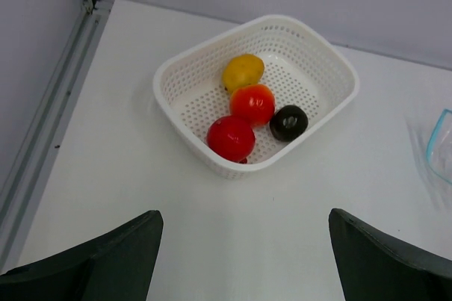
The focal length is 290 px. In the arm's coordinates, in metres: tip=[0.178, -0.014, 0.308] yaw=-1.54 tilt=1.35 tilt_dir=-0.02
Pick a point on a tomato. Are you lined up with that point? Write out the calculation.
Tomato: at (251, 102)
Going straight down, the gripper lands at: (202, 288)
Offset right in the image ≈ 0.057 m
Offset up in the image ≈ 0.282 m
Image right, in the arm's axes = (cos(yaw), sin(yaw)) = (cos(-1.54), sin(-1.54)) = (0.031, -1.000)
Image up, in the arm's axes = (-sin(yaw), cos(yaw)) = (1.000, 0.031)
Move = offset right × image right + offset up × image up = 0.057 × (0.031, -1.000) + 0.282 × (1.000, 0.031) = (0.284, -0.048) m
New position = tip + move = (0.178, -0.014) + (0.284, -0.048) = (0.462, -0.062) m
Length of the move = √(0.284² + (-0.048)²) = 0.288 m
Lined up (within 0.02 m)? 0.288 ≥ 0.02, so no
